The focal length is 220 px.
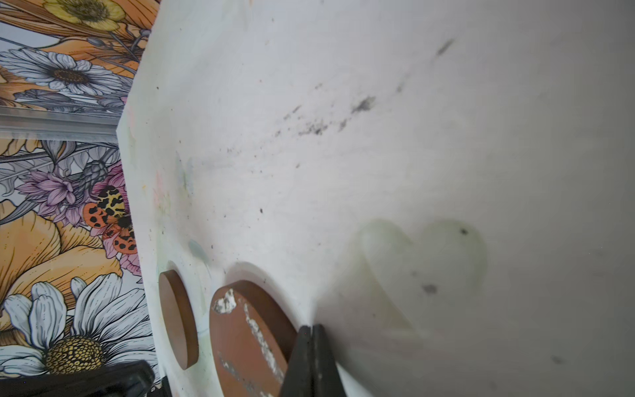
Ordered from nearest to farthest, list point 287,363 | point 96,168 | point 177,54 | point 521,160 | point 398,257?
1. point 521,160
2. point 398,257
3. point 287,363
4. point 177,54
5. point 96,168

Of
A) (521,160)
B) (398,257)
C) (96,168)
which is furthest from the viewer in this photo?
(96,168)

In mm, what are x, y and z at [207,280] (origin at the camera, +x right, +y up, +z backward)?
(-91, -59, -193)

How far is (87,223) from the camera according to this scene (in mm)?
485

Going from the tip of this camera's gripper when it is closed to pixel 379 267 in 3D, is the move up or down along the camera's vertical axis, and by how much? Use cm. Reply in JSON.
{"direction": "up", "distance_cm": 3.2}

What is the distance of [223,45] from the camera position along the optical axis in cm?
12.5

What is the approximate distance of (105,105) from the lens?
413mm

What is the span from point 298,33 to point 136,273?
2.147ft

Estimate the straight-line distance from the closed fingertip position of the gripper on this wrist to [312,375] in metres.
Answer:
0.03

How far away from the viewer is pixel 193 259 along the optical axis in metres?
0.21

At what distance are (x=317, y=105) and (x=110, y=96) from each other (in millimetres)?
488

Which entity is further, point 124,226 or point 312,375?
point 124,226

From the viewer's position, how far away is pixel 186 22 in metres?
0.16

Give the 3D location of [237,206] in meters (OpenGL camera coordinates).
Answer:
(-0.045, 0.000, -0.135)

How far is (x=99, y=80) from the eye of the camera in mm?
334

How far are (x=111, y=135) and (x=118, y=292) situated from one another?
0.34 meters

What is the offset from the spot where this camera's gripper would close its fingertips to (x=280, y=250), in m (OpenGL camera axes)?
(-0.016, 0.031, -0.014)

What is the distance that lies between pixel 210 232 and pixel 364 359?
13.6 cm

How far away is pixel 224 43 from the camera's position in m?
0.12

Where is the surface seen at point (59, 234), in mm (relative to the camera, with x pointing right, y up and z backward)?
(-518, -51, -456)

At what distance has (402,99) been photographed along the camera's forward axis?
6.2 centimetres

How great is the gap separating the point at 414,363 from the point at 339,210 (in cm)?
5.1

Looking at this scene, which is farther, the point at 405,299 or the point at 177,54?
the point at 177,54

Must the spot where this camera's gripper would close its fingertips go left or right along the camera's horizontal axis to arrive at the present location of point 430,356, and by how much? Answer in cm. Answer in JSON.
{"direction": "right", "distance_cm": 3.5}

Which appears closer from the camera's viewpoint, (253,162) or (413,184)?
(413,184)

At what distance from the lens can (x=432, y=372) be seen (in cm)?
6.6

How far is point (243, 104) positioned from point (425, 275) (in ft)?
0.36
